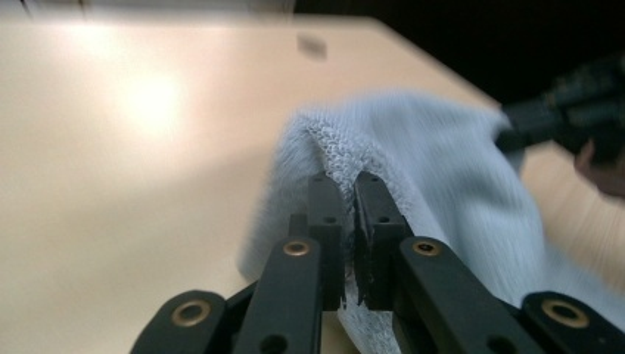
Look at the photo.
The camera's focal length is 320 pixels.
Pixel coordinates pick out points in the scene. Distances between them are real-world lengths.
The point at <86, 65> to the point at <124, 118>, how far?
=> Approx. 0.077 m
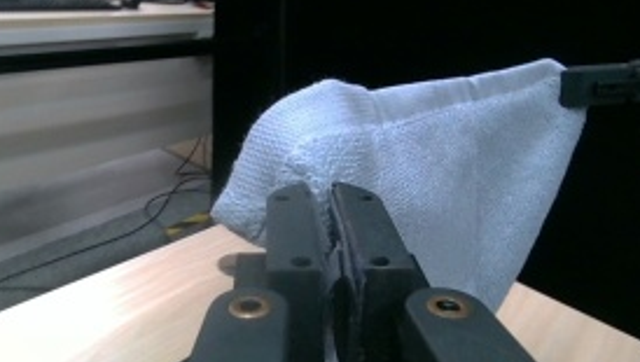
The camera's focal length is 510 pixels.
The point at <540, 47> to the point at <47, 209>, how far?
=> Approx. 1.735 m
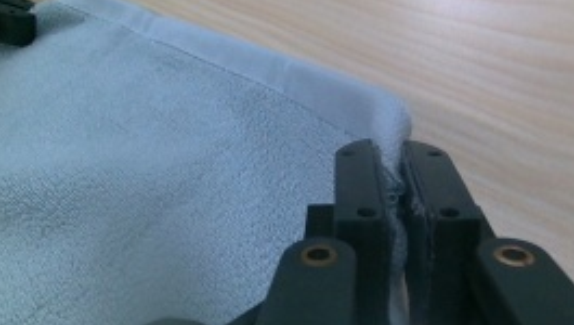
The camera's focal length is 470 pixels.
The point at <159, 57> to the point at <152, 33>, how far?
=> Approx. 0.024 m
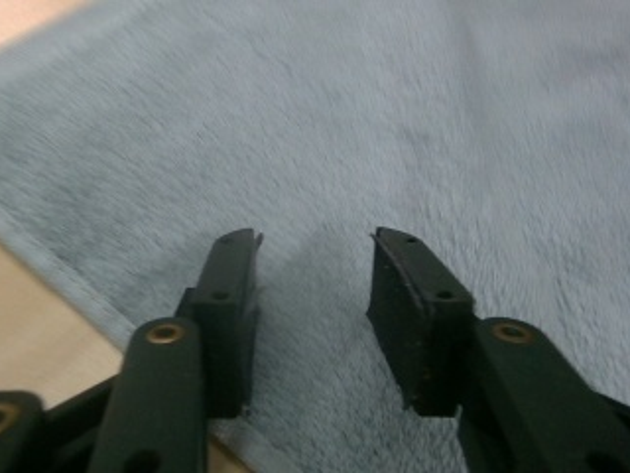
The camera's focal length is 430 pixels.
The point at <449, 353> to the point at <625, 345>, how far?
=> Approx. 0.070 m
